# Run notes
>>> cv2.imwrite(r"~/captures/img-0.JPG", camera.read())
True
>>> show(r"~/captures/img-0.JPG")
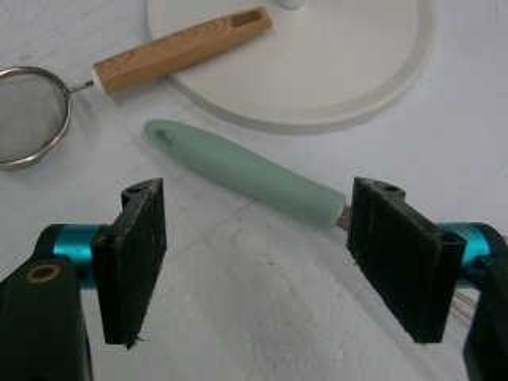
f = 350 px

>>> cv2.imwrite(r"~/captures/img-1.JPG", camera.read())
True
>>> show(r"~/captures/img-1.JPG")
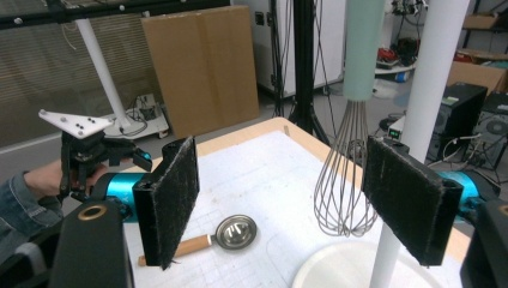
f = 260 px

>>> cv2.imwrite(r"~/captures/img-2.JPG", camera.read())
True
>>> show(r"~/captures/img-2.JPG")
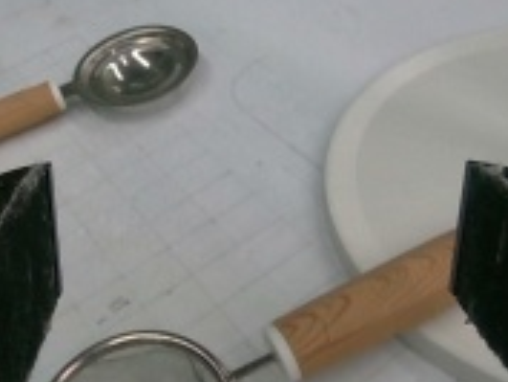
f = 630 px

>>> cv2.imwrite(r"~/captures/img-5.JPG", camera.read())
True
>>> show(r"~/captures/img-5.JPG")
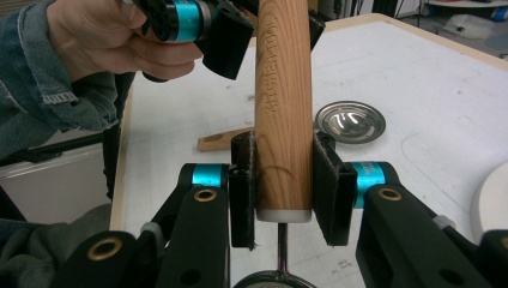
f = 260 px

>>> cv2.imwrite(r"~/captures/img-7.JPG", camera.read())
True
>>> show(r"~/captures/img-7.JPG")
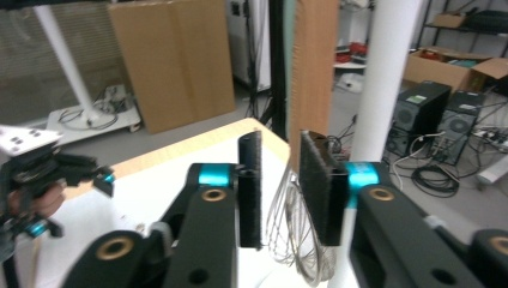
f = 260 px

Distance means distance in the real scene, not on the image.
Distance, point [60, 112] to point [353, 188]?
2766 millimeters

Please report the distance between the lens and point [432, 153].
1507 millimeters

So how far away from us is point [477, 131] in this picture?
1698 millimeters

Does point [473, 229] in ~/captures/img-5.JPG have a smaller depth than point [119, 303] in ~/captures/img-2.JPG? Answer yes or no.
Yes

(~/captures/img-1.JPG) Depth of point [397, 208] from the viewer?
84 millimeters

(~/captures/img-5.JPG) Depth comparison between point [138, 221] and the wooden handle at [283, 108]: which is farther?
Point [138, 221]

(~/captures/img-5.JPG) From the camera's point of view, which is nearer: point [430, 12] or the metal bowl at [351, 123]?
The metal bowl at [351, 123]

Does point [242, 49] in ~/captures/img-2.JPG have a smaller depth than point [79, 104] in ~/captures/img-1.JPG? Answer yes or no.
Yes

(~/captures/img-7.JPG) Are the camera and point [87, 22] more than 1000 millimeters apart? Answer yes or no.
Yes

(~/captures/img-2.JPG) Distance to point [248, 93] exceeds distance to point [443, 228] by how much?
91 millimeters

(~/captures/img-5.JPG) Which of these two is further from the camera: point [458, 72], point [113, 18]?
Point [458, 72]

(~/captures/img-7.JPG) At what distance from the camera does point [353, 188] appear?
78 millimeters

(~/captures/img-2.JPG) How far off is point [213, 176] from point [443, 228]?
107 millimeters

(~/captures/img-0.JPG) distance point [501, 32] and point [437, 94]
79 millimeters

